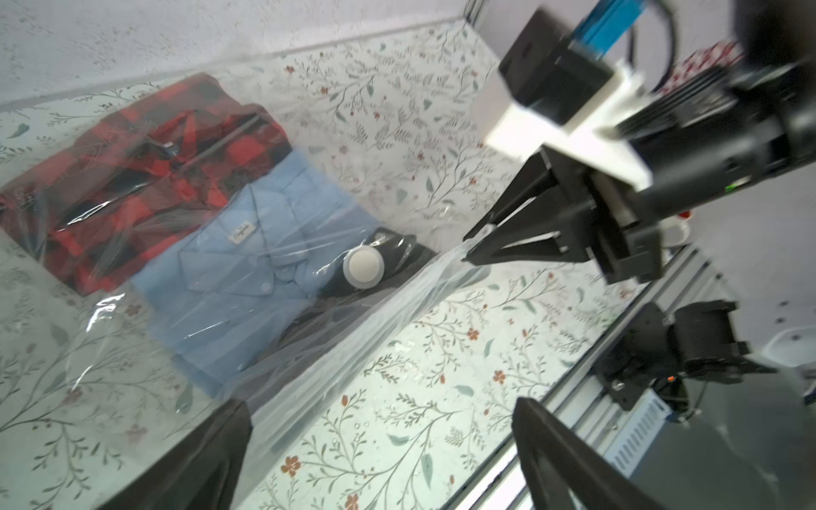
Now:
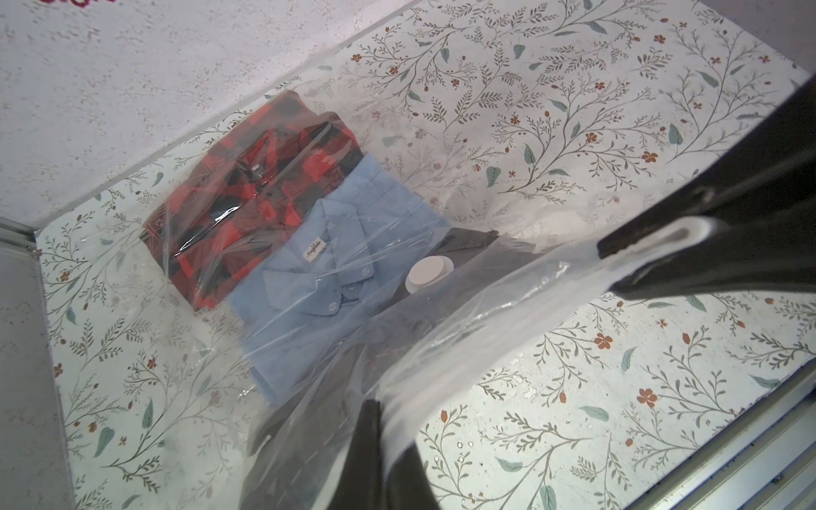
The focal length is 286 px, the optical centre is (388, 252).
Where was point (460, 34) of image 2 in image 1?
[384, 78]
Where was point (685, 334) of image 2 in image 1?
[524, 330]
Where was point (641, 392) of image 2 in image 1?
[496, 372]
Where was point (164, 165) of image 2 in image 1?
[32, 117]
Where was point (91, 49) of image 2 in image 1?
out of view
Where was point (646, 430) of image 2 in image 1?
[497, 401]
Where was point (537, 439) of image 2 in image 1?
[421, 415]
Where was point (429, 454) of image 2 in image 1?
[328, 438]
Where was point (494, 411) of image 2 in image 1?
[388, 393]
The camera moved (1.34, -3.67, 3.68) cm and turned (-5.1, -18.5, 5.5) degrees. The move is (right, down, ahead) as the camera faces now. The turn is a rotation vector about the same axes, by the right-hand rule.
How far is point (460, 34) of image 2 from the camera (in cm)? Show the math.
Same point in image 1: (384, 78)
Lens distortion: small, but non-square pixels can throw off triangulation
Estimated depth ~ 48.0 cm
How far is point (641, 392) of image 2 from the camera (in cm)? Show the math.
Same point in image 1: (496, 372)
Lens distortion: small, but non-square pixels can throw off triangulation
Estimated depth ~ 30.7 cm
